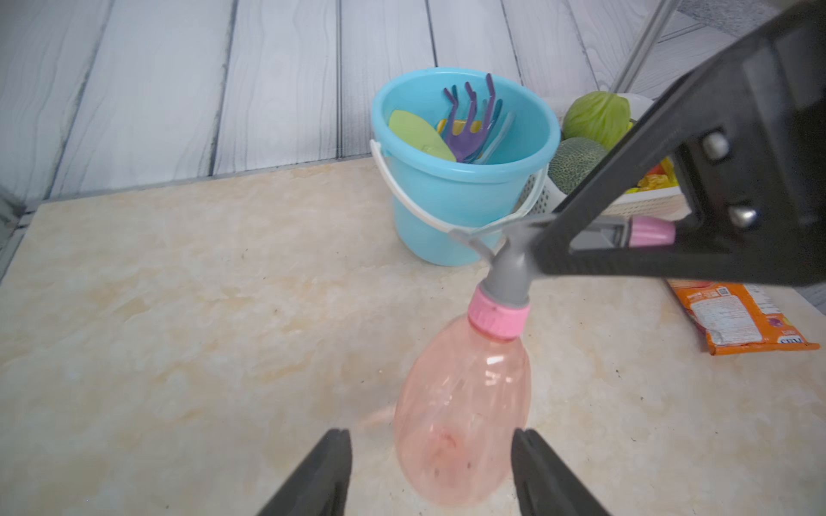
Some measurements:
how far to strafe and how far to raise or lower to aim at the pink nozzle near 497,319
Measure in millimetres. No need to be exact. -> Right 34 millimetres, up 10 millimetres
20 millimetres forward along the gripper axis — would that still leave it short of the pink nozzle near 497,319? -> Yep
